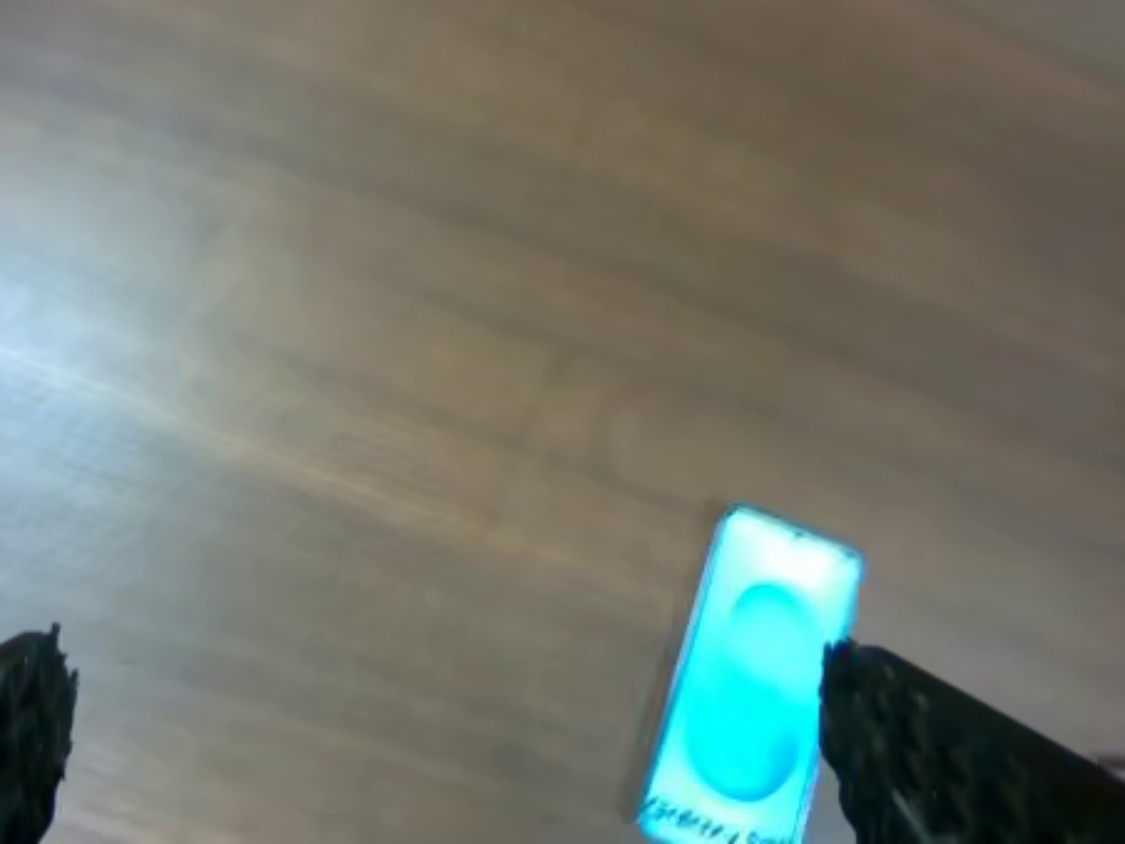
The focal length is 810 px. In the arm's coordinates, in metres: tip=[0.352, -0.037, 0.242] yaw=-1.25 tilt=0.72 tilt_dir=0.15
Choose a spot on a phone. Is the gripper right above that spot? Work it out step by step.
Phone: at (735, 770)
Going straight down, the gripper lands at: (368, 622)
Offset right in the image ≈ 0.159 m
Offset up in the image ≈ -0.061 m
Image right, in the arm's axes = (cos(yaw), sin(yaw)) = (cos(-1.25), sin(-1.25)) = (0.315, -0.949)
Image up, in the arm's axes = (-sin(yaw), cos(yaw)) = (0.949, 0.315)
Move = offset right × image right + offset up × image up = 0.159 × (0.315, -0.949) + (-0.061) × (0.949, 0.315) = (-0.008, -0.170) m
New position = tip + move = (0.352, -0.037) + (-0.008, -0.170) = (0.344, -0.207) m
Distance to move = √((-0.008)² + (-0.170)²) = 0.170 m
Lined up (within 0.02 m)? 0.170 ≥ 0.02, so no
